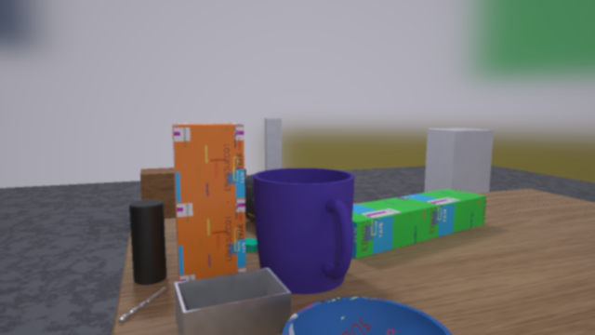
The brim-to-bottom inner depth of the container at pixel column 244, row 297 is 2.7 centimetres.
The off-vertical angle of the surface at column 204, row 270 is 0°.
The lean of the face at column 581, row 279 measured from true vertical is 90°.
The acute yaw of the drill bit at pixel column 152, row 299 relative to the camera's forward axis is 16°.
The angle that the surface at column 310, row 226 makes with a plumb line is 3°.
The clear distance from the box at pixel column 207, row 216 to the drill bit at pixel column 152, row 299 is 1.0 centimetres.
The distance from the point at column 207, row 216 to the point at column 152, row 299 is 8.0 centimetres.
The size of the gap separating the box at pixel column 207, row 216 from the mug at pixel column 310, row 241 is 1.1 centimetres.
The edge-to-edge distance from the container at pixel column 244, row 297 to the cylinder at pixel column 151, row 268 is 7.1 centimetres.
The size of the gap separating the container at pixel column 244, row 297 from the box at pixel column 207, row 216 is 2.9 centimetres.
